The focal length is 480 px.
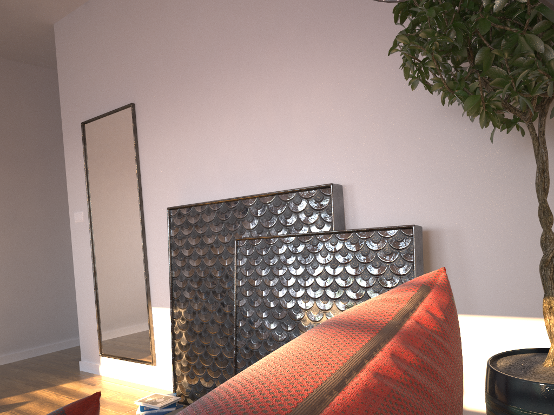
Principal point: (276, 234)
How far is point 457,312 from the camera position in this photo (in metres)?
2.05

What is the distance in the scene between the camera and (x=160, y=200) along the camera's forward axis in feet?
10.7

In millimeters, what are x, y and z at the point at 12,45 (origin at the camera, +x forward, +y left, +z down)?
(4347, 2403, -1714)

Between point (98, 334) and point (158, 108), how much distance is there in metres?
1.84

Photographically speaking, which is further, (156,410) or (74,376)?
(74,376)

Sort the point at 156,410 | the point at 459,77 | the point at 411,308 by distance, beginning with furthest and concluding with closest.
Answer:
the point at 156,410, the point at 459,77, the point at 411,308

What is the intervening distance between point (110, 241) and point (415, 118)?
2483 millimetres

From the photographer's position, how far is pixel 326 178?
242cm

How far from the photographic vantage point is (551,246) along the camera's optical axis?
1478 millimetres

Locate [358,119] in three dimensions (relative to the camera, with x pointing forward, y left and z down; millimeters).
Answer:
(2294, -390, -550)

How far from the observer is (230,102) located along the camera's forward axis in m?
2.80

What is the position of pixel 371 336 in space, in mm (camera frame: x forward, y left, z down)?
(360, -71, 77)

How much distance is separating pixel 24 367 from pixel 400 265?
376 cm

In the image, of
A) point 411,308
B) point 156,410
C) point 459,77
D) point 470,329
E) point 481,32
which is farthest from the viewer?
point 156,410

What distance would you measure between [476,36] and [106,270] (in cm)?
306

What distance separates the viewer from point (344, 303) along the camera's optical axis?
2.16 meters

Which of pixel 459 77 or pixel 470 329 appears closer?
pixel 459 77

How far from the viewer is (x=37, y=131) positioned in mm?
4853

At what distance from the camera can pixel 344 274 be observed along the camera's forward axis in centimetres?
217

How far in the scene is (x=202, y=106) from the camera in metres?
2.95

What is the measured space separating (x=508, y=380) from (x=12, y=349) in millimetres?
4514

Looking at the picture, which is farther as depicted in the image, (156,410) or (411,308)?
(156,410)

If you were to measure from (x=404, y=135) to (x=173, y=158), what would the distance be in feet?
5.24
